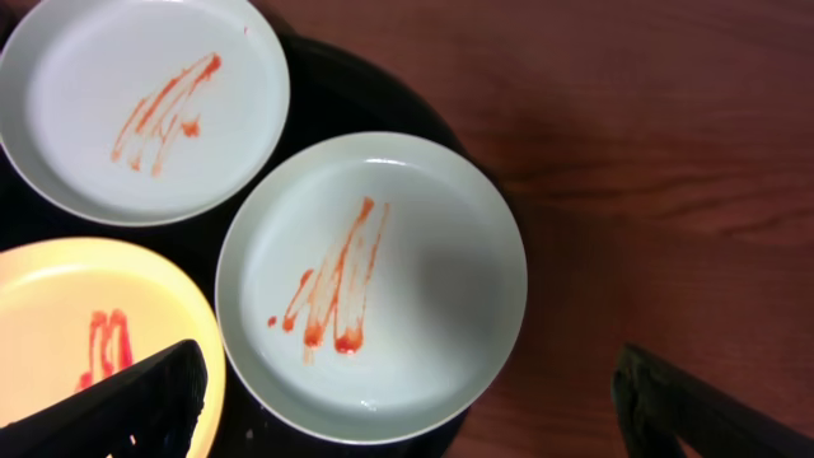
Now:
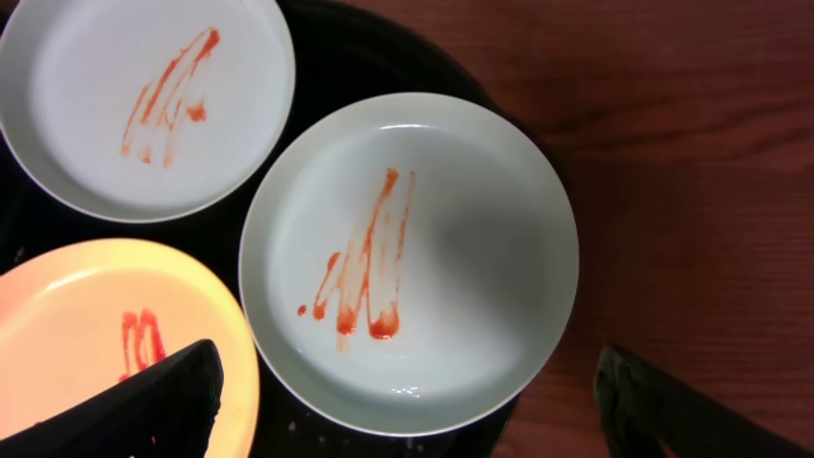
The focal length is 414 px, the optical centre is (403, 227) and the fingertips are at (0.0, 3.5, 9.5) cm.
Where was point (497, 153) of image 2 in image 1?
[464, 194]
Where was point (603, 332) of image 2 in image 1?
[545, 361]
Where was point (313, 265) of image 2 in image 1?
[287, 279]
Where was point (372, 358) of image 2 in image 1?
[334, 370]
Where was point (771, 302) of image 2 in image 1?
[687, 344]
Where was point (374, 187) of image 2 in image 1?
[351, 213]
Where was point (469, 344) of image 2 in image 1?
[424, 363]
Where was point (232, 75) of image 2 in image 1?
[228, 99]
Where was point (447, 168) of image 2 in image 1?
[418, 202]
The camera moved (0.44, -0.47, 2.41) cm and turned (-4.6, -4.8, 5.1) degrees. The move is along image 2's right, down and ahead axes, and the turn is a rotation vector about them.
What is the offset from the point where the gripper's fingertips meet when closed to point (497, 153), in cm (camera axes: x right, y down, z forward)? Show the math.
Match in image 1: (464, 194)
Lens distortion: small
With the camera's turn undone = (464, 194) rotated by (4.6, 4.8, -5.1) degrees = (496, 152)
Parallax in x = 496 - 497 = -1 px, too small to triangulate
Estimated depth ~ 23.8 cm
Right of the camera = (x - centre x) * depth / focal length = (497 - 403) * 23.8 / 414 = 5.4 cm
Down from the camera = (y - centre y) * depth / focal length = (153 - 227) * 23.8 / 414 = -4.3 cm
From the fingertips = (right, down, depth) - fingertips = (5.4, -4.3, 23.8) - (0.0, 3.5, 9.5) = (5.4, -7.8, 14.3) cm
Would closing now pinch that exact spot? no
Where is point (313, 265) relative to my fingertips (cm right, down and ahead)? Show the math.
Match in image 1: (287, 279)
Lens distortion: small
With the camera's turn undone = (287, 279) rotated by (4.6, 4.8, -5.1) degrees = (328, 253)
Parallax in x = 328 - 313 = 15 px
Pixels from centre = 328 - 403 = -75 px
Depth = (focal length * move right - pixels from centre * move ahead) / parallax = (414 * 0.44 - (-75) * 2.41) / 15 = (182.16 - (-180.75)) / 15 = 362.91 / 15 = 24.2 cm
Right of the camera = (x - centre x) * depth / focal length = (313 - 403) * 24.2 / 414 = -5.3 cm
Down from the camera = (y - centre y) * depth / focal length = (265 - 227) * 24.2 / 414 = 2.2 cm
From the fingertips = (right, down, depth) - fingertips = (-5.3, 2.2, 24.2) - (0.0, 3.5, 9.5) = (-5.3, -1.3, 14.7) cm
Would closing now pinch that exact spot? no
